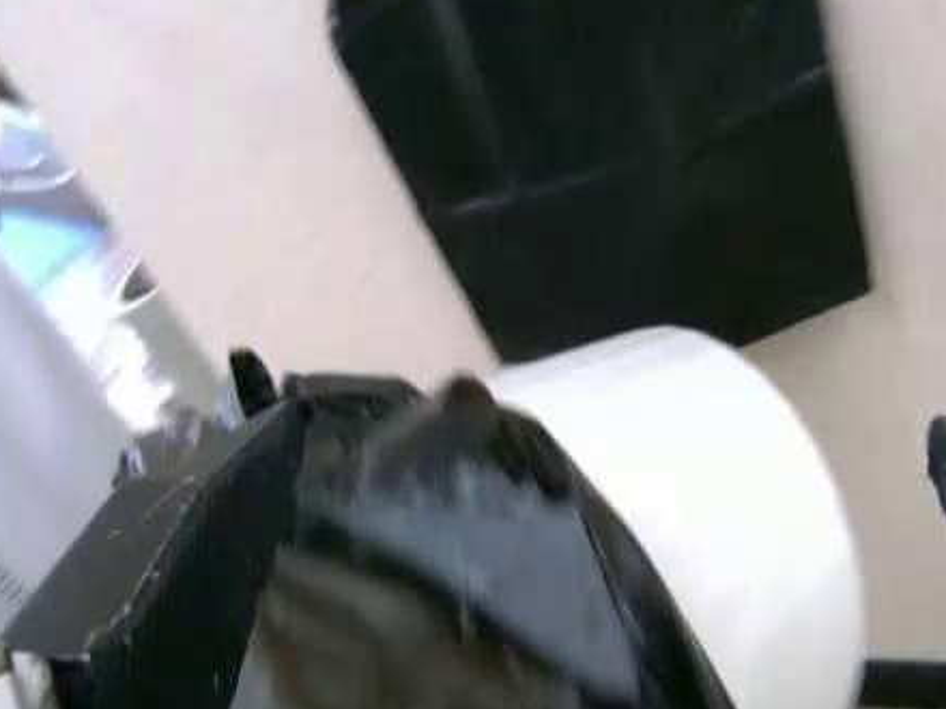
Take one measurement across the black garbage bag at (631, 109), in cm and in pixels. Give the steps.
Actual size ≈ 30.2 cm
Edges: (380, 127), (832, 95)
Size in pixels = √((832 − 380)² + (127 − 95)²) = 453 px
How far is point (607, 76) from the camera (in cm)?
41.2
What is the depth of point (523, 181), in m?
0.48
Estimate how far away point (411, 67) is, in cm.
46.7
